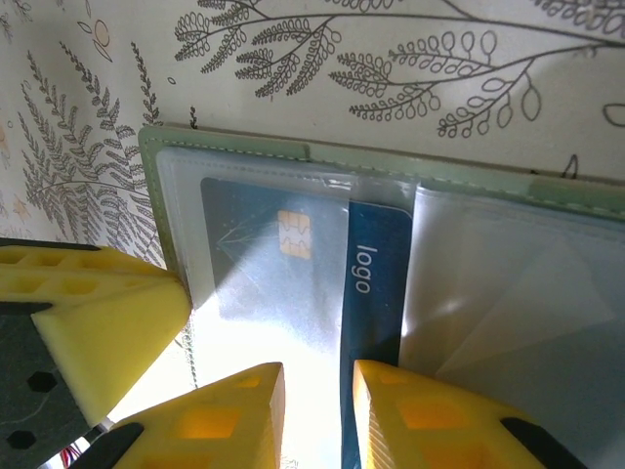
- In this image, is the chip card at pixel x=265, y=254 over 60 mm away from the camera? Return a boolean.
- True
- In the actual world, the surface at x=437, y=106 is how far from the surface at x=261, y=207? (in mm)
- 48 mm.
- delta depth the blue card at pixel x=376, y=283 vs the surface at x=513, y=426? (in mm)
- 22 mm.
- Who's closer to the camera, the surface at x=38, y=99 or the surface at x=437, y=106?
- The surface at x=437, y=106.
